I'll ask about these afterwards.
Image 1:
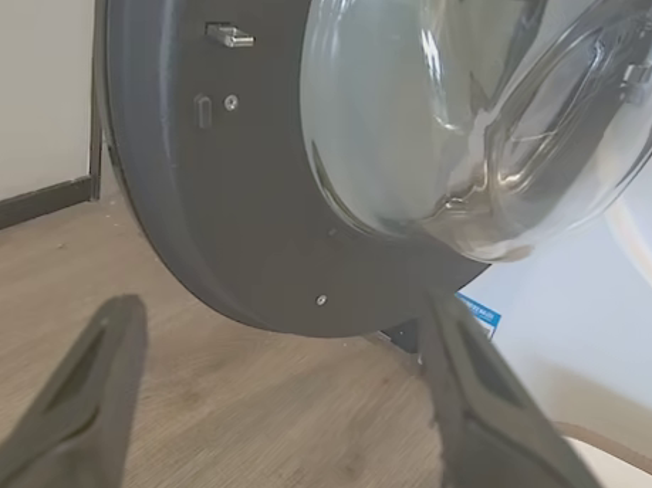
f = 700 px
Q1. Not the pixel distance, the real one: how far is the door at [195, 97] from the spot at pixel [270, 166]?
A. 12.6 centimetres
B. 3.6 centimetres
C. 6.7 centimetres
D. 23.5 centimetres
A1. C

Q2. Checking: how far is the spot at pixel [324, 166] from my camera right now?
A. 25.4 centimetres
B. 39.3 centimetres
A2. B

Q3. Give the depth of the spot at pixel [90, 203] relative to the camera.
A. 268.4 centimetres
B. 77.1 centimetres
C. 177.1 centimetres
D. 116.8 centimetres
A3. D

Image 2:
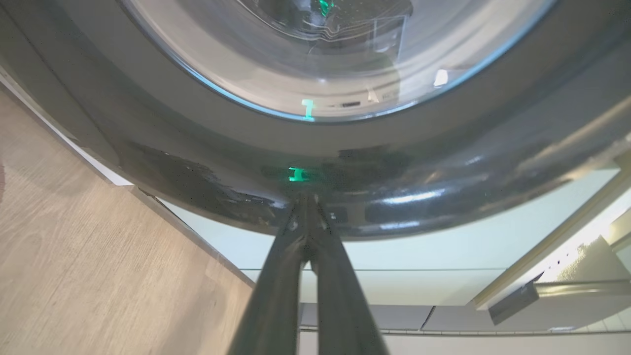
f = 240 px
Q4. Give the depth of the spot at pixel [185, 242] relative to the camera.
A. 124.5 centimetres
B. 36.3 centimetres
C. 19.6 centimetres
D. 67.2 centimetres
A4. D

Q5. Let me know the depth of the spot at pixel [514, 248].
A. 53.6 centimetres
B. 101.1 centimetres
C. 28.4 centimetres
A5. A

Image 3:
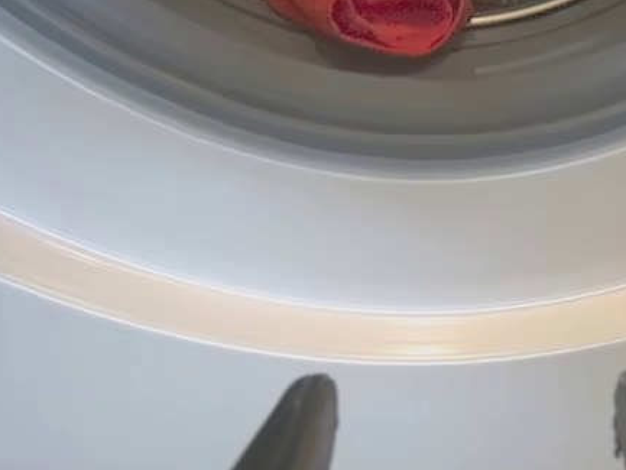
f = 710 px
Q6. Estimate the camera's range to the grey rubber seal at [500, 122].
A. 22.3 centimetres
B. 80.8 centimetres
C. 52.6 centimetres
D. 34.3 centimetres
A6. A

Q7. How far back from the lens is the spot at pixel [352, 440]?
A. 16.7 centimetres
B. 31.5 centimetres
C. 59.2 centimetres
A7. B

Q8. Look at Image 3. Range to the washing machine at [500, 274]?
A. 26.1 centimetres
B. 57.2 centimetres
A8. A

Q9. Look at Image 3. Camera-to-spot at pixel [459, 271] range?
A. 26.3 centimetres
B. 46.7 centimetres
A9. A

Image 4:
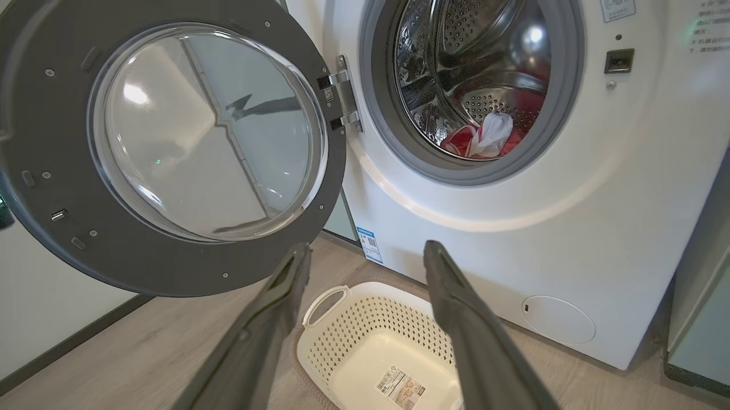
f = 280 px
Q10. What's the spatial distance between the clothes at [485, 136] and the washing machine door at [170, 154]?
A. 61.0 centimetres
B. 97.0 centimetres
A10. A

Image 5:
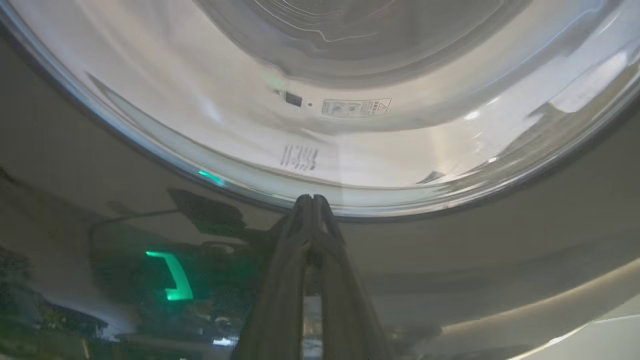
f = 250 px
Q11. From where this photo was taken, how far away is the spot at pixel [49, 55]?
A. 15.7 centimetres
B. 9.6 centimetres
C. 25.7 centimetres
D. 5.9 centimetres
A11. C

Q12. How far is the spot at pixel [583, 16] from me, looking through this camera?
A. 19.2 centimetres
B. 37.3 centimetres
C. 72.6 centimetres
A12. A

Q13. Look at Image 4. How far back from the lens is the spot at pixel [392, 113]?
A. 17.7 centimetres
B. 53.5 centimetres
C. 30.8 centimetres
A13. B

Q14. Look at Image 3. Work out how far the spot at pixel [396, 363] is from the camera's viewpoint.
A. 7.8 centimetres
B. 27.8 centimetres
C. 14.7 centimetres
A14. B

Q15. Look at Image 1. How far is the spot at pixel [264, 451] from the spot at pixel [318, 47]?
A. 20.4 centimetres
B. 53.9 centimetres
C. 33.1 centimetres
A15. B

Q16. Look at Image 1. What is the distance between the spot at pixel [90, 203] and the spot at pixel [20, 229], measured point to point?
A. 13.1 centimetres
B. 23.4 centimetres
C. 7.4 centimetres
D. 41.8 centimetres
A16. A

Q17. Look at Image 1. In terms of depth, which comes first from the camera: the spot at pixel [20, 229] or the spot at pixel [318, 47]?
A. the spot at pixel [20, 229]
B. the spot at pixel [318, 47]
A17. B

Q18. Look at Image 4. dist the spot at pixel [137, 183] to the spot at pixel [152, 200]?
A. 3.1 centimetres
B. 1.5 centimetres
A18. A

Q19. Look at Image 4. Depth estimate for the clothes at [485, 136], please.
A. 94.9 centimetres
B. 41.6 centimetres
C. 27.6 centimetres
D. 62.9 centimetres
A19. D

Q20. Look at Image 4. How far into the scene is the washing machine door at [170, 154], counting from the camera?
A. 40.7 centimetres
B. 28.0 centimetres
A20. A

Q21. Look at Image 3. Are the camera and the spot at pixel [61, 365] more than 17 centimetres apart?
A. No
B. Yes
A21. B

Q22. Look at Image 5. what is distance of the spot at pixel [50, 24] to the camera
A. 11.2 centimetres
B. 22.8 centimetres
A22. B

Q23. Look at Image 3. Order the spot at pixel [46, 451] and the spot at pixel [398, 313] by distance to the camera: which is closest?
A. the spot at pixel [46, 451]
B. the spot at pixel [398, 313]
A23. B

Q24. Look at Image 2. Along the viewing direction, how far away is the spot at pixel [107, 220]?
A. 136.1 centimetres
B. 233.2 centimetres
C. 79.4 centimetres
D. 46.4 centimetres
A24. D

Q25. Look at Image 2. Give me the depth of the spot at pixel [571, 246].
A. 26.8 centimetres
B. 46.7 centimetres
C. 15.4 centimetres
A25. B

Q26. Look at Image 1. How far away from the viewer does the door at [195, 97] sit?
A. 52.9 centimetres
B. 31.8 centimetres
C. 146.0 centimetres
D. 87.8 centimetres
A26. B

